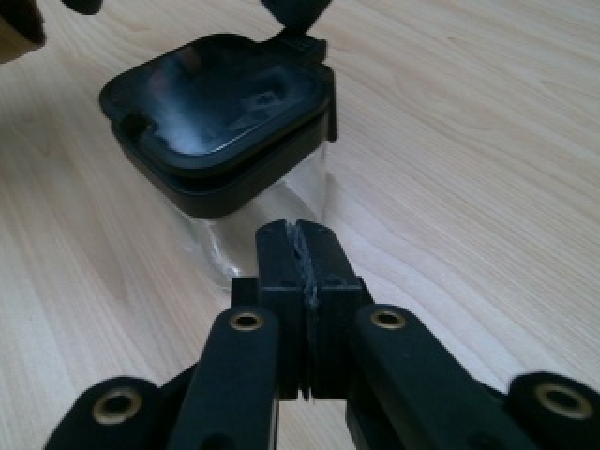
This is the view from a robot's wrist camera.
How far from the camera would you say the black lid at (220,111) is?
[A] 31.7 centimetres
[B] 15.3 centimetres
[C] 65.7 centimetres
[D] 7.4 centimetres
[B] 15.3 centimetres
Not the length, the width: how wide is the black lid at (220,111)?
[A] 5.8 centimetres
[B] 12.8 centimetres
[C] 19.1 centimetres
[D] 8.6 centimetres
[D] 8.6 centimetres
